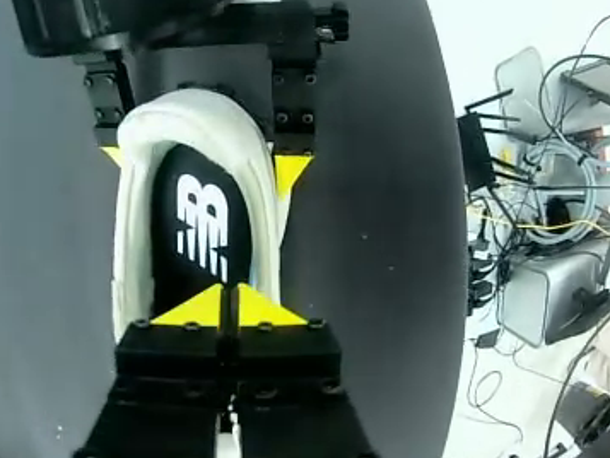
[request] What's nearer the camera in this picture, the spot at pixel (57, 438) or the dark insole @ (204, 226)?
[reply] It looks like the dark insole @ (204, 226) is nearer.
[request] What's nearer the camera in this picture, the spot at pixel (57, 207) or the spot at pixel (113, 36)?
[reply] It looks like the spot at pixel (113, 36) is nearer.
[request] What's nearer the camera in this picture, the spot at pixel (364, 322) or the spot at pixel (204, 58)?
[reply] It looks like the spot at pixel (204, 58) is nearer.
